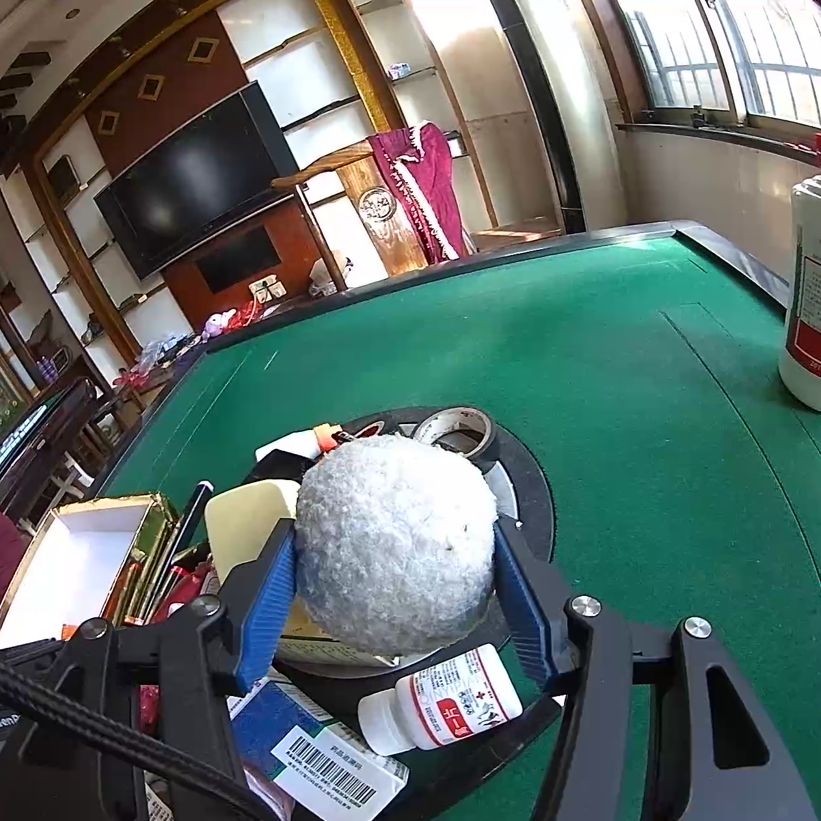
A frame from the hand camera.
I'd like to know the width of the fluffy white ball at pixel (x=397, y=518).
5.0 centimetres.
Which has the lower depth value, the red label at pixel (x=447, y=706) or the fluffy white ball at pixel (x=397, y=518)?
The fluffy white ball.
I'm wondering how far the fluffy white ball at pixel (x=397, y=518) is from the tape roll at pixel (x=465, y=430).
18.7 centimetres.
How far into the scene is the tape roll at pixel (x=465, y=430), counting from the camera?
27.3 centimetres.
